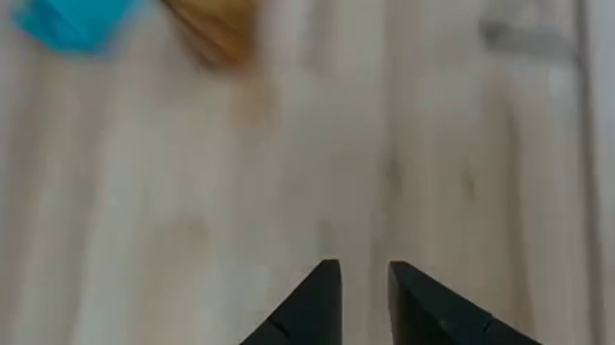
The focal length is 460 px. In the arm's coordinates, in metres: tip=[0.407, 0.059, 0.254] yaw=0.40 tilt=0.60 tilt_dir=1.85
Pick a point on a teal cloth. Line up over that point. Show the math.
Teal cloth: at (73, 9)
Going straight down, the gripper lands at: (319, 306)
Offset right in the picture ~ -0.206 m
Offset up in the picture ~ 0.237 m
Picture right, in the arm's axes = (cos(yaw), sin(yaw)) = (cos(0.40), sin(0.40)) = (0.921, 0.389)
Picture up, in the arm's axes = (-sin(yaw), cos(yaw)) = (-0.389, 0.921)
Move = offset right * picture right + offset up * picture up = -0.206 * (0.921, 0.389) + 0.237 * (-0.389, 0.921) = (-0.282, 0.138) m
Goal = tip + move = (0.407, 0.059) + (-0.282, 0.138) = (0.125, 0.197) m
Distance to move = sqrt((-0.282)**2 + 0.138**2) = 0.314 m
Lined up before moving (within 0.02 m)? 0.314 >= 0.02, so no
